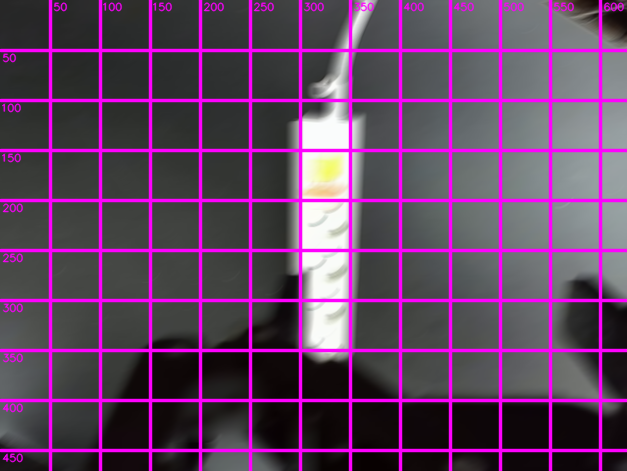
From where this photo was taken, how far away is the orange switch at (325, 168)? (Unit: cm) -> 40.5 cm.
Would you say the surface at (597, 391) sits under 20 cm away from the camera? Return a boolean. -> False
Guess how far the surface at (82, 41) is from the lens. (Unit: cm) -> 44.5 cm.
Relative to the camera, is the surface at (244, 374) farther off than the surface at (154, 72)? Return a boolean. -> False
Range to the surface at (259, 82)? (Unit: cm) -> 42.5 cm.
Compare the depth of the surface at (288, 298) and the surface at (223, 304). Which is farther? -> The surface at (223, 304).
